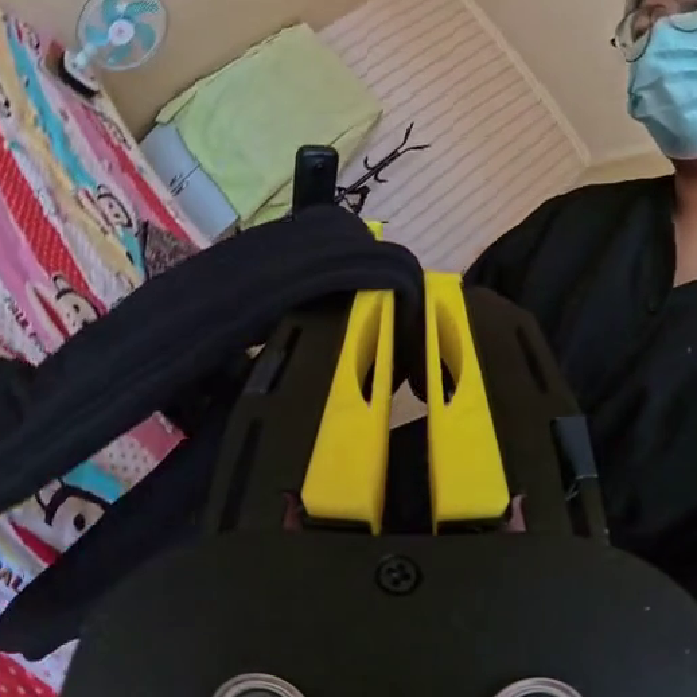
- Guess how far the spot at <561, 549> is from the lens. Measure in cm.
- 5.0 cm
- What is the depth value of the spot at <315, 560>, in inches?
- 2.2 in
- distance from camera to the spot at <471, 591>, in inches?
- 2.0 in
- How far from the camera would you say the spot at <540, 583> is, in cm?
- 4.8 cm
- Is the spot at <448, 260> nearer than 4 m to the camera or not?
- yes
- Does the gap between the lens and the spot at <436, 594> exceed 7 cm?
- no
